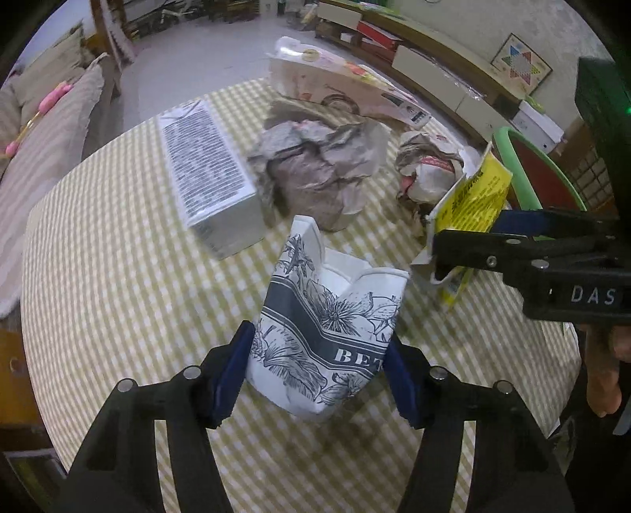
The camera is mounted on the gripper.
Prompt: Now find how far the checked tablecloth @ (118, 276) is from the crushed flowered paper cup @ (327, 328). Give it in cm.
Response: About 14.9 cm

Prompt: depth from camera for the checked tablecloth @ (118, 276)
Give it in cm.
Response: About 13.0 cm

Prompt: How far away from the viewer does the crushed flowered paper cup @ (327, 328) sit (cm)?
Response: About 10.6 cm

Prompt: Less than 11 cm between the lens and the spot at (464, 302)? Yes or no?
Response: No

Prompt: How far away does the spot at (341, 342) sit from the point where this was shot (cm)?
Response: About 10.1 cm

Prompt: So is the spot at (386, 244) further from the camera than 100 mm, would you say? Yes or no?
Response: Yes

